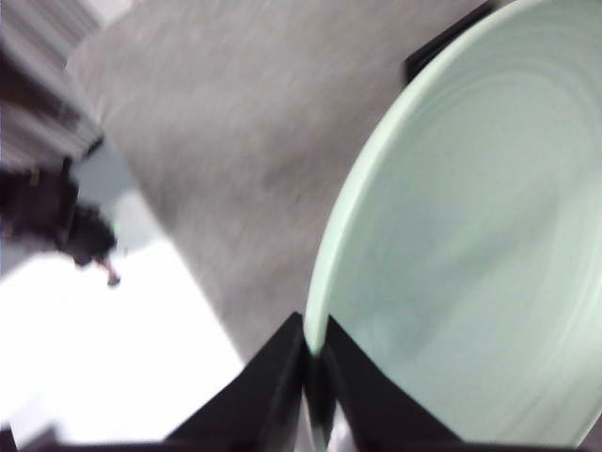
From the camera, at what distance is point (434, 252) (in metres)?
0.131

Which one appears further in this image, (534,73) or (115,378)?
(115,378)

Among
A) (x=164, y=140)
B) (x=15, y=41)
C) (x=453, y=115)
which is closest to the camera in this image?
(x=453, y=115)

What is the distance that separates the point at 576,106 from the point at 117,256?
0.514m

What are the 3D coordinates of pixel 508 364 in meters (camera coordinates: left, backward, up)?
(-0.079, -0.169, -0.056)

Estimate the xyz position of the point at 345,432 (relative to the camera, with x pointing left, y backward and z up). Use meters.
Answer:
(-0.007, -0.079, -0.039)

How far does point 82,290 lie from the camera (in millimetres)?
525

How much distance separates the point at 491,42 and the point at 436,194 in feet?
0.135

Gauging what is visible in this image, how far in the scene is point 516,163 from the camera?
0.454ft

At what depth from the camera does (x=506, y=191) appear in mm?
142

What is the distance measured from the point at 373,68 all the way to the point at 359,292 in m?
0.484

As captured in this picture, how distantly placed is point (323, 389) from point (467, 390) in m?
0.078

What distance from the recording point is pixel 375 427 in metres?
0.069

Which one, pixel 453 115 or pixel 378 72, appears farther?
pixel 378 72

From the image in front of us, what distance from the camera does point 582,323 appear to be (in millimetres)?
195

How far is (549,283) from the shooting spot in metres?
0.179

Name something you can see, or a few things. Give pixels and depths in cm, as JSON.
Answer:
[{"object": "green plate", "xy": [470, 235], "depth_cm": 13.9}]

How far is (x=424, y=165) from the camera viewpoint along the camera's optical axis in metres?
0.116
